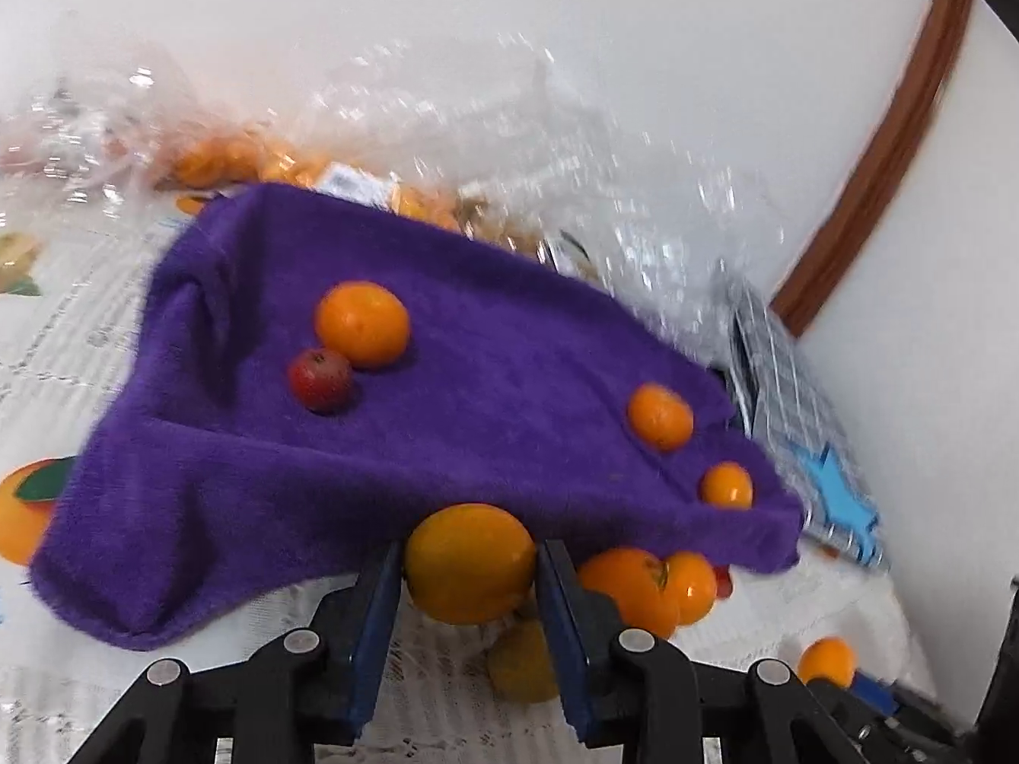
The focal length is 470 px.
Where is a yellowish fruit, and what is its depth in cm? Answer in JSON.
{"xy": [520, 661], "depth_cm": 12.2}
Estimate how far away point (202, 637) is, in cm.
10.3
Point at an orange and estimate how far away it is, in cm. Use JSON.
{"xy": [469, 564], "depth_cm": 11.1}
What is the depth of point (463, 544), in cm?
11.2
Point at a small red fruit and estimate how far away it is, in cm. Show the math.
Location: (320, 379)
Edge pixels: (320, 348), (320, 412)
Apparent size = 412 - 348 = 64 px
Actual size ~ 2.4 cm
Distance from the camera = focal length * actual size / apparent size = 470 * 2.4 / 64 = 17.6 cm
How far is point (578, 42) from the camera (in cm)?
32.9
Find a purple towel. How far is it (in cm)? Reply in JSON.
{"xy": [474, 393], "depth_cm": 22.8}
